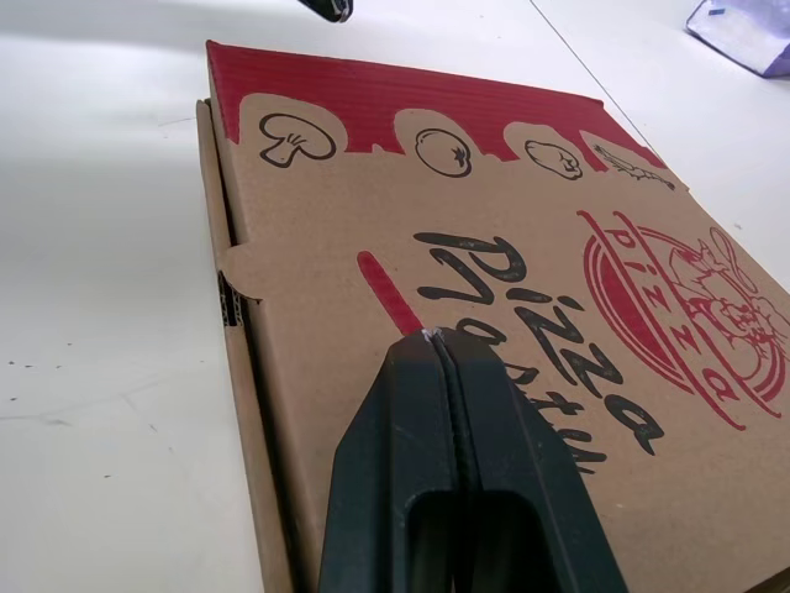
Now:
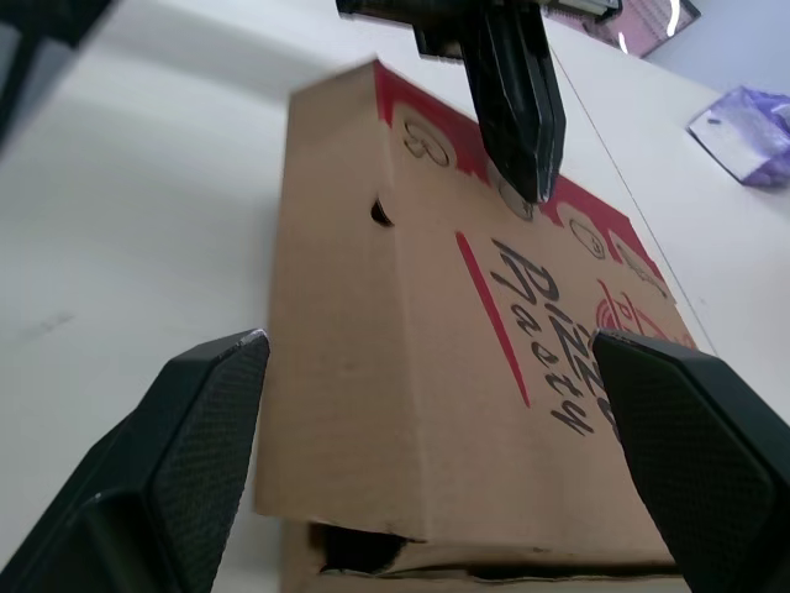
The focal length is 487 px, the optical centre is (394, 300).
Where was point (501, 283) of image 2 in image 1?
[437, 297]
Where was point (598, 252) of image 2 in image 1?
[571, 171]
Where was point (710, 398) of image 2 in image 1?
on the gripper
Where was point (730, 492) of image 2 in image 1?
on the gripper
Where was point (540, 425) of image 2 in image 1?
hidden
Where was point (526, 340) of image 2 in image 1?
hidden
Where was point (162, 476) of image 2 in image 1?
on the gripper
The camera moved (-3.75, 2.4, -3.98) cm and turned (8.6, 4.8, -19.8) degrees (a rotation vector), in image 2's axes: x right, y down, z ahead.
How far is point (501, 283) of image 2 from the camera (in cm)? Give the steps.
Match in image 1: (437, 297)
Lens distortion: small
Corrected for the turn = (437, 297) rotated by (-8.6, -4.8, 19.8) degrees = (383, 377)
Disparity in x = 383 - 501 = -118 px
Pixels from centre = 383 - 394 = -11 px
Depth = (focal length * move right - pixels from centre * move ahead) / disparity = (487 * (-3.75) - (-11) * (-3.98)) / (-118) = (-1826.25 - 43.78) / (-118) = -1870.03 / (-118) = 15.8 cm
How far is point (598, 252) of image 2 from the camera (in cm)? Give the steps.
Match in image 1: (571, 171)
Lens distortion: small
Corrected for the turn = (571, 171) rotated by (-8.6, -4.8, 19.8) degrees = (543, 305)
Disparity in x = 543 - 598 = -55 px
Pixels from centre = 543 - 394 = 149 px
Depth = (focal length * move right - pixels from centre * move ahead) / disparity = (487 * (-3.75) - 149 * (-3.98)) / (-55) = (-1826.25 - (-593.02)) / (-55) = -1233.23 / (-55) = 22.4 cm
